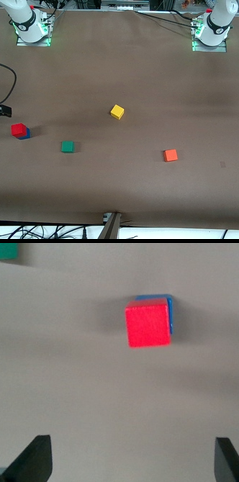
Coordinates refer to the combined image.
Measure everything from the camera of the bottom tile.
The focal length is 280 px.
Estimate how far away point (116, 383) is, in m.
0.447
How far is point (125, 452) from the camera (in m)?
0.484
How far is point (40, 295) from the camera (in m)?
0.410
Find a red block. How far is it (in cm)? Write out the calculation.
Position in the image: (148, 323)
Edges: (126, 325), (168, 321)
Span in pixels = √((168 - 126)² + (325 - 321)²) = 42 px
True span ≈ 4.9 cm
Distance from the camera = focal length × true span / span in pixels = 280 × 4.9 / 42 = 32.7 cm
